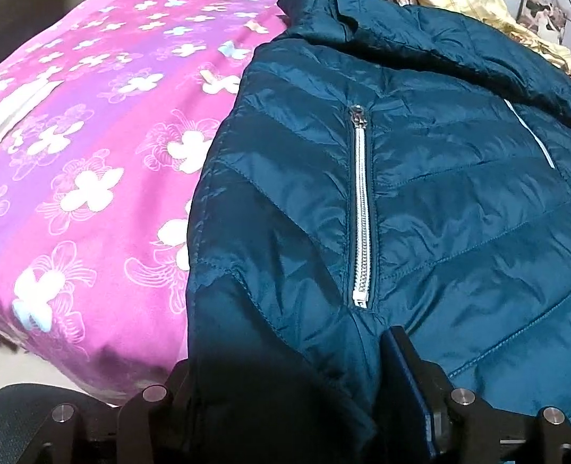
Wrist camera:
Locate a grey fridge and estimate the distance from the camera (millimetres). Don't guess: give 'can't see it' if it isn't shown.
can't see it

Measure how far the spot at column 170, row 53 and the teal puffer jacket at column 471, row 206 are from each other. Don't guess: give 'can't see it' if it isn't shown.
approximately 322 millimetres

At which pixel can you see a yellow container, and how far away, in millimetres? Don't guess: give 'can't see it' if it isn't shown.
can't see it

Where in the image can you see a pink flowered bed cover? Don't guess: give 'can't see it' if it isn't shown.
column 73, row 174

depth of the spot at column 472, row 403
approximately 64 millimetres

